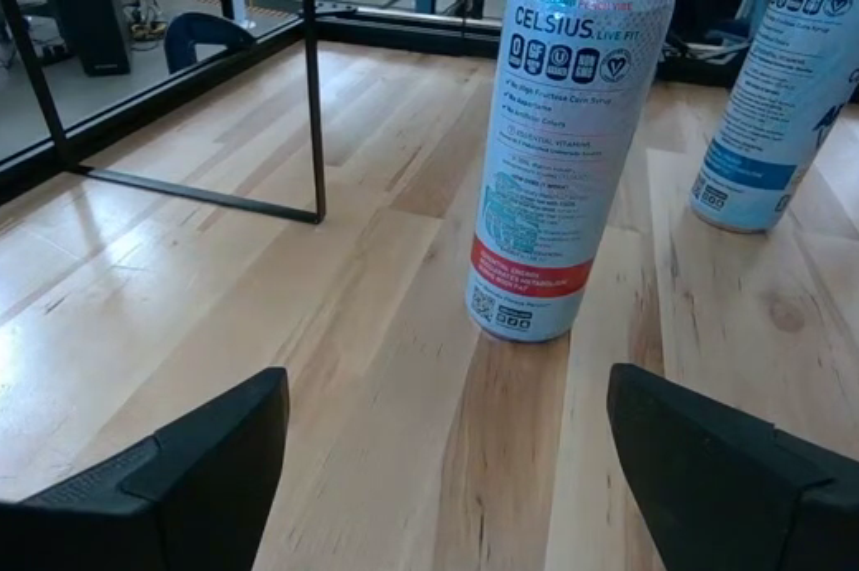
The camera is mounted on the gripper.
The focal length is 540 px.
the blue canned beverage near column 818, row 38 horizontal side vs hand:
right
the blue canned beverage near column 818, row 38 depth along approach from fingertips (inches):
8.4
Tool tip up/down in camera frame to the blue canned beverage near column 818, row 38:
up
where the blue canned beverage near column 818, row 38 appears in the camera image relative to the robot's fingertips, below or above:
above
